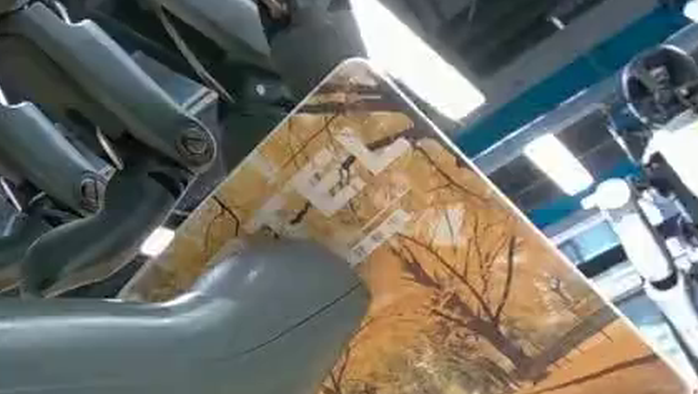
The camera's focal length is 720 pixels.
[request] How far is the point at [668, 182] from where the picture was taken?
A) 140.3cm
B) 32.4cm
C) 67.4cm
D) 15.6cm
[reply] A)
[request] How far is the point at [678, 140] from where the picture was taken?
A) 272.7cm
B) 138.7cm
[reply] B)
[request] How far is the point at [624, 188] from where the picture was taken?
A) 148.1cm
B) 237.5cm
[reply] A)
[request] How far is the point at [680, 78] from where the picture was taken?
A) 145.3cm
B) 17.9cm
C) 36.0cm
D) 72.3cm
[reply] A)
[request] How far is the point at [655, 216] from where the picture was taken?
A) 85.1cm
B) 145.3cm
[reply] B)
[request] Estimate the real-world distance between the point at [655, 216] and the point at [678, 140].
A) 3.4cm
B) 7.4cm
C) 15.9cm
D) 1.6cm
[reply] C)
